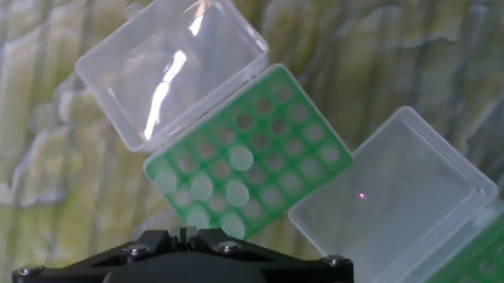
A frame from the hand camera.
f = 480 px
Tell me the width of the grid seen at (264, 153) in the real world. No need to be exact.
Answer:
approx. 83 mm
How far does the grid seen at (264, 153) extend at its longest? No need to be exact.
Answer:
approx. 118 mm
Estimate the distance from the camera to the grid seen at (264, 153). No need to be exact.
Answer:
approx. 331 mm
